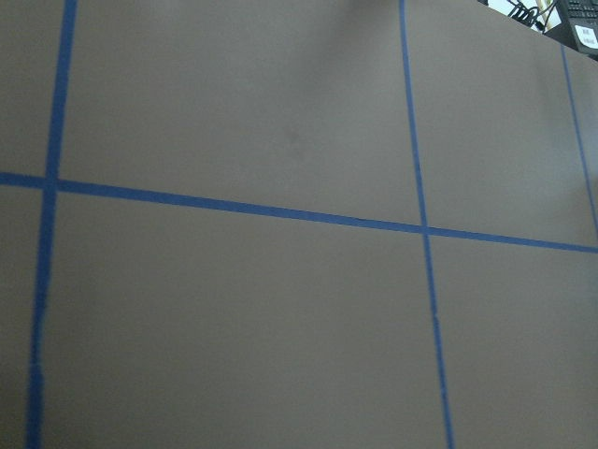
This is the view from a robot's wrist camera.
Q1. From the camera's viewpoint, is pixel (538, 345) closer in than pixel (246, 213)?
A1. no

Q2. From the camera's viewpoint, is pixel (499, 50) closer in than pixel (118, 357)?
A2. no

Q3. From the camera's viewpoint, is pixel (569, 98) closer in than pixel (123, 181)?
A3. no

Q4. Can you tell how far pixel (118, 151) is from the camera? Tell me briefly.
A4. The depth is 37.9cm.

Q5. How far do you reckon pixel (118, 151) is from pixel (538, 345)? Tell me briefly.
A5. roughly 57.1cm

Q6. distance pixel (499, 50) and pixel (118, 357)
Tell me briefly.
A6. Roughly 70.9cm in a straight line.

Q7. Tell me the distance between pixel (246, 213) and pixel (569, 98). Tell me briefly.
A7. 68.6cm

